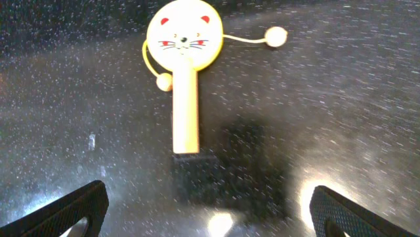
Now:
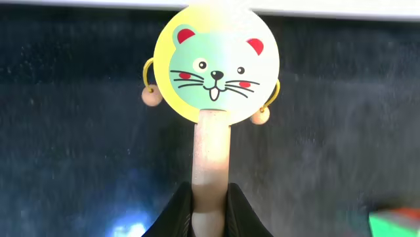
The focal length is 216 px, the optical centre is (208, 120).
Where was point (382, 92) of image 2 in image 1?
out of view
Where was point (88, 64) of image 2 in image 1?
out of view
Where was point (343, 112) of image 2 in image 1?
out of view
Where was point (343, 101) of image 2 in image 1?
out of view
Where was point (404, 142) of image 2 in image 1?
out of view
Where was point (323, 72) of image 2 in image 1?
out of view
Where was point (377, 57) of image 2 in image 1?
out of view
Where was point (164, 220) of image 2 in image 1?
on the gripper
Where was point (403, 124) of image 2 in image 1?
out of view
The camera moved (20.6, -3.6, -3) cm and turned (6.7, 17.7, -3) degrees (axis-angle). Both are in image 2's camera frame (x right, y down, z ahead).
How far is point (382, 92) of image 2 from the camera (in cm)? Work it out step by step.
Match in image 1: out of view, so can't triangulate
Depth by eye ≈ 26.5 cm
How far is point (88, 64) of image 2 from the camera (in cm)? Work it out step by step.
Match in image 1: out of view, so can't triangulate
Depth by eye ≈ 20.8 cm
